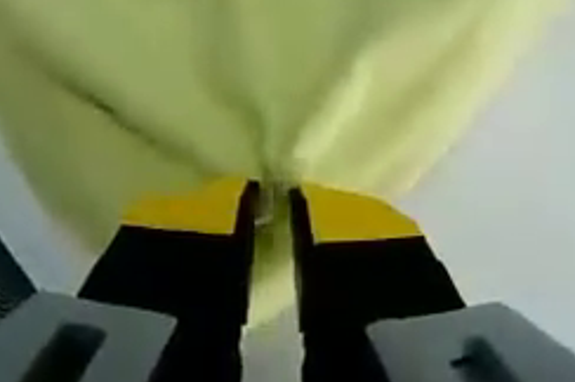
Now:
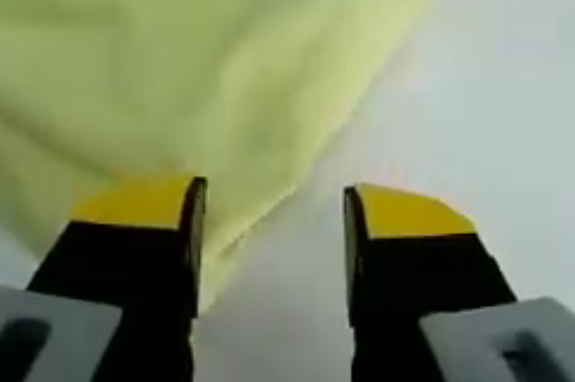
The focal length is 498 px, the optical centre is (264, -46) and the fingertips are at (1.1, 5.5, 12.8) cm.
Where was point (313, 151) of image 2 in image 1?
[411, 180]
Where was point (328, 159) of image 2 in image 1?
[418, 184]
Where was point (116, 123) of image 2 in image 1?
[191, 102]
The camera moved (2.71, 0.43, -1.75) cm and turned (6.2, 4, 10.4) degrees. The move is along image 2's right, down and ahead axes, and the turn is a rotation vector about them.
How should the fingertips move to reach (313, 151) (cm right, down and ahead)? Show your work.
Match in image 1: (411, 180)
Lens distortion: too large to triangulate
Estimated depth ~ 14.0 cm
Right of the camera ~ 1.5 cm
Down from the camera ~ 5.9 cm
From the fingertips = (right, down, depth) - fingertips = (1.5, 5.9, 14.0) - (1.1, 5.5, 12.8) = (0.4, 0.4, 1.2) cm
If I closed now, would that point be between the fingertips? maybe
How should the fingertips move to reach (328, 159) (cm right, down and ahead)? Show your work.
Match in image 1: (418, 184)
Lens distortion: too large to triangulate
Estimated depth ~ 14.0 cm
Right of the camera ~ 1.9 cm
Down from the camera ~ 6.2 cm
From the fingertips = (right, down, depth) - fingertips = (1.9, 6.2, 14.0) - (1.1, 5.5, 12.8) = (0.8, 0.7, 1.2) cm
If I closed now, would that point be between the fingertips? maybe
